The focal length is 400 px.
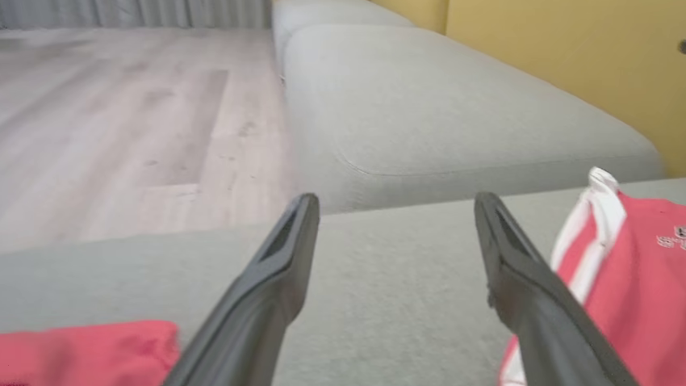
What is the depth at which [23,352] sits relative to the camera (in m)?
0.16

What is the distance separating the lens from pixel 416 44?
1.05 metres

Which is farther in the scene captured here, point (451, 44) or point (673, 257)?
point (451, 44)

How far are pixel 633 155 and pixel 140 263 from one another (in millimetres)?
658

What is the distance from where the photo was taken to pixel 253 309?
73 mm

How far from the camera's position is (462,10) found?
132.1 centimetres

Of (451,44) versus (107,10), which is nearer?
(451,44)

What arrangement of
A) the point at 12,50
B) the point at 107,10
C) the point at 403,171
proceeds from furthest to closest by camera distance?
the point at 107,10 > the point at 12,50 > the point at 403,171

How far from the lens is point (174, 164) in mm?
1226

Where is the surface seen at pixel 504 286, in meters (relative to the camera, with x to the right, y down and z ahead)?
(0.034, 0.020, 0.081)

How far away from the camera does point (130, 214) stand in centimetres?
101.1

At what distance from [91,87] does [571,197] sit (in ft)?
6.67

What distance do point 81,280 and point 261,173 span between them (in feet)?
2.94

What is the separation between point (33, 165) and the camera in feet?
4.02

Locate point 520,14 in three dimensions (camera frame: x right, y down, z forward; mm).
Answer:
(481, -485, 991)

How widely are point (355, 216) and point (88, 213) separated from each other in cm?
90.2

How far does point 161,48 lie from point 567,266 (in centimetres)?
281.9

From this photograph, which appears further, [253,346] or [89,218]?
[89,218]

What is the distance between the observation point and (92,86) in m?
1.86

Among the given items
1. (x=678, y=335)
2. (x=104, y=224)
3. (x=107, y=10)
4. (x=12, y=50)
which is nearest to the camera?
(x=678, y=335)

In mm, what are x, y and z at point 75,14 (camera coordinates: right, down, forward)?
(-1972, -1328, 3071)

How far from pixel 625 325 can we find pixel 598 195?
17.7cm

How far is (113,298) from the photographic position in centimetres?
27.4
